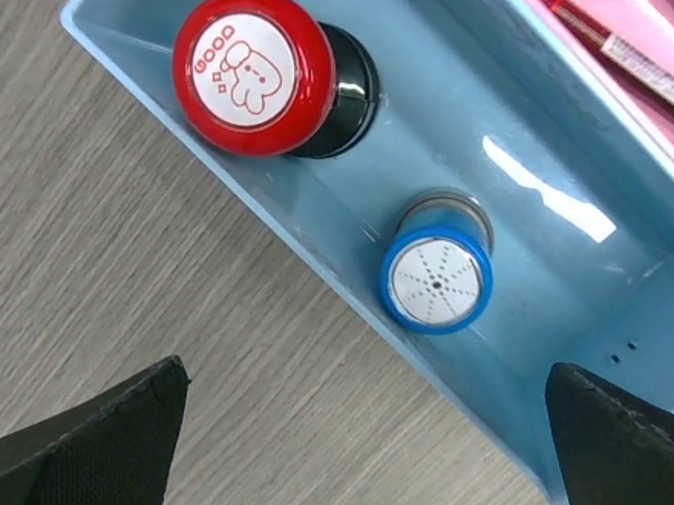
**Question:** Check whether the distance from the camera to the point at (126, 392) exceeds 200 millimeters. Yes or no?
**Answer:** no

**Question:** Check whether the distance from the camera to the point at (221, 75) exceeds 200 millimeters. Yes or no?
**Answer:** no

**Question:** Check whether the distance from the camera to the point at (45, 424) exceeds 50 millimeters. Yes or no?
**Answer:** yes

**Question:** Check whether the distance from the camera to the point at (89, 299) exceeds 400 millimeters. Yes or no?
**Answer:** no

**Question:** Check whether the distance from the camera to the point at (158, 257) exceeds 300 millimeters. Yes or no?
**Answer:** no

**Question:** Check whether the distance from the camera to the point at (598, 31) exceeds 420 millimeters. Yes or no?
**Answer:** no

